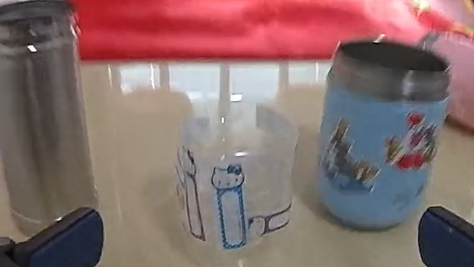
- Would the blue cup mostly fit inside a crop of the image's left half?
- no
- The blue cup never gets reached by a sideways scan starting at the image centre if the scan goes which way, right or left?
- left
